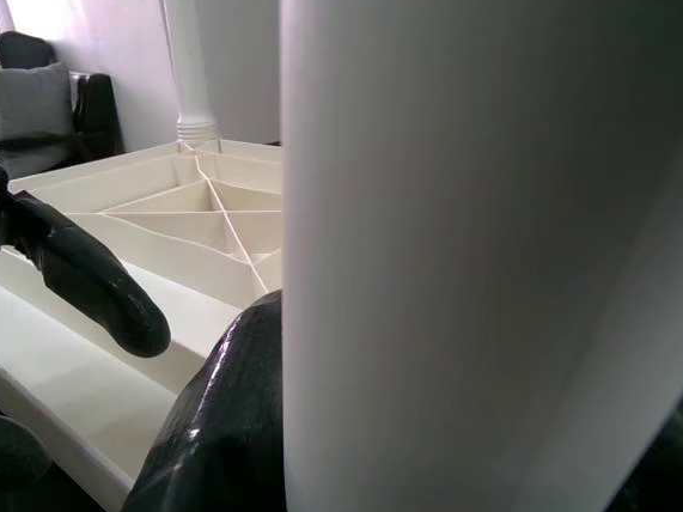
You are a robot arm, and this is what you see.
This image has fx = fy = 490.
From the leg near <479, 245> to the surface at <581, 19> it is 2.1 cm.
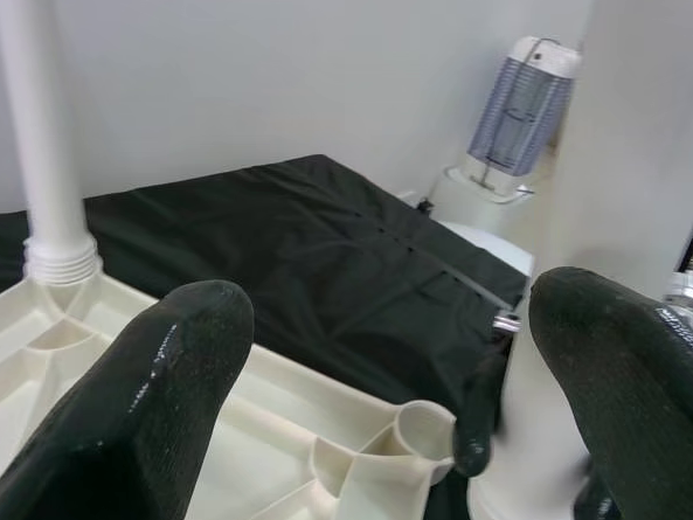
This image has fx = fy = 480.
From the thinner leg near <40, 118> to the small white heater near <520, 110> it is 102.3 cm.
